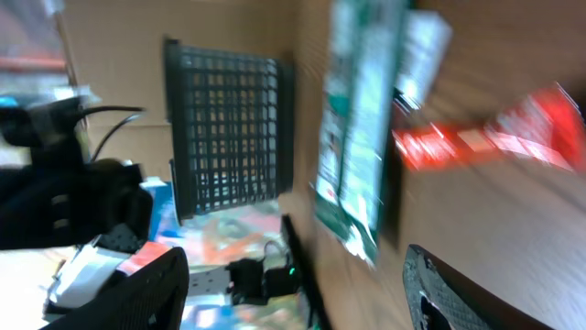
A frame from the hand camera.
The left/right gap between the gripper fingers and the packet located at (536, 131) measures 5 inches right.
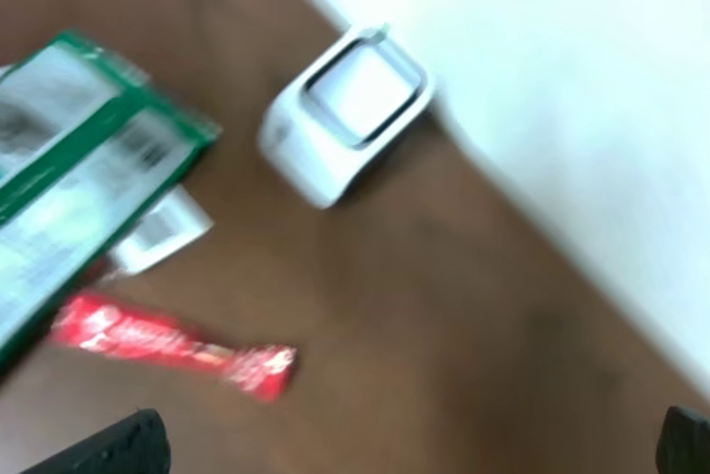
The left/right gap between the gripper fingers and the red foil packet located at (98, 326) measures 8 inches left.
